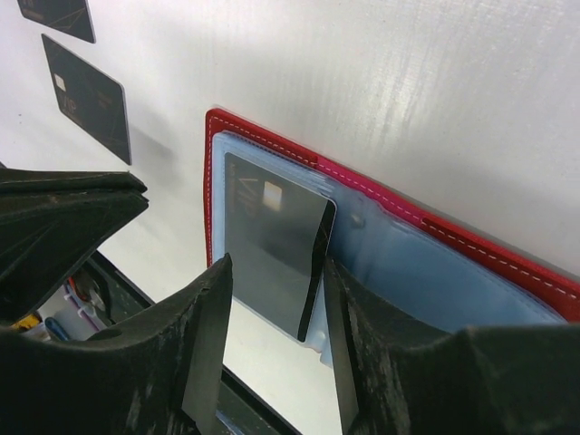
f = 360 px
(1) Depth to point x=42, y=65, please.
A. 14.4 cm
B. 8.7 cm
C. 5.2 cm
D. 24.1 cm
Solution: D
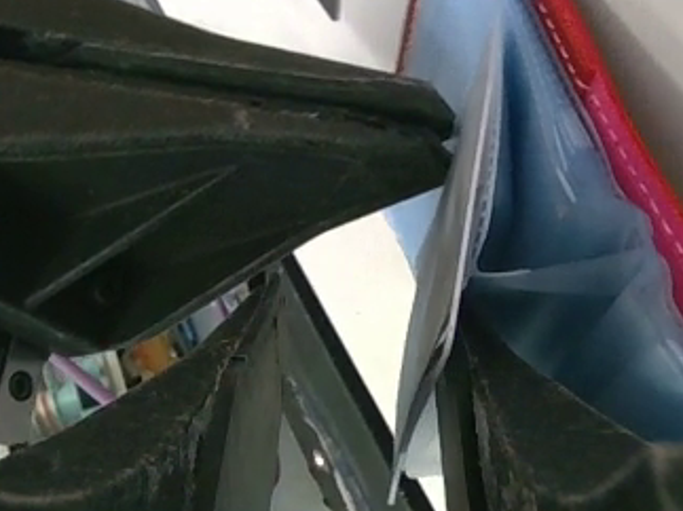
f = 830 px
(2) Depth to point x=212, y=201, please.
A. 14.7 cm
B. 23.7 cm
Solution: A
